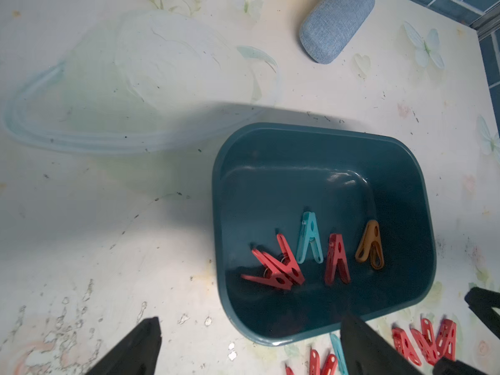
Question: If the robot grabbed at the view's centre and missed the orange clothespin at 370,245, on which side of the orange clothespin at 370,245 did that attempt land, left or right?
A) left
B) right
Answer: A

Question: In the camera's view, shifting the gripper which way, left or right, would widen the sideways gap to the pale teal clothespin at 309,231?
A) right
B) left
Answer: B

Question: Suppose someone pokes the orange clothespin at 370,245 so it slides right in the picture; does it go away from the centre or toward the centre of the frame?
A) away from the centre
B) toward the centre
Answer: A

